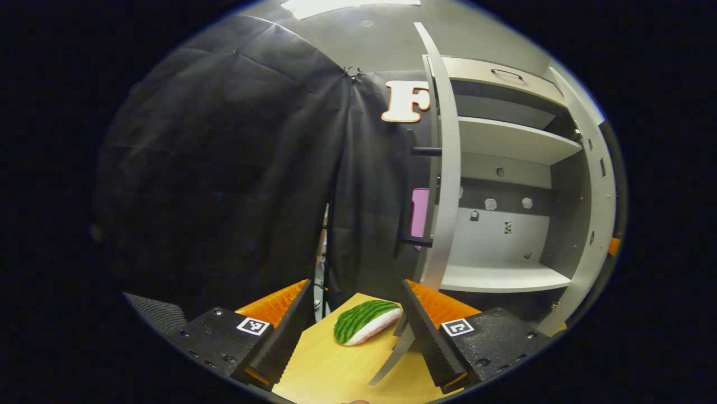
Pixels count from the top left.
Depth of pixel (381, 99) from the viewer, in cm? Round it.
72cm

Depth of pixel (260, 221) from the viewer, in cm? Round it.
48cm

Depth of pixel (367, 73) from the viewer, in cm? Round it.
75cm

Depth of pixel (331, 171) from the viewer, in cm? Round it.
68cm

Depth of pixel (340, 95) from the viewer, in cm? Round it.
70cm

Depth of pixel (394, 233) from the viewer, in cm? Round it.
70cm

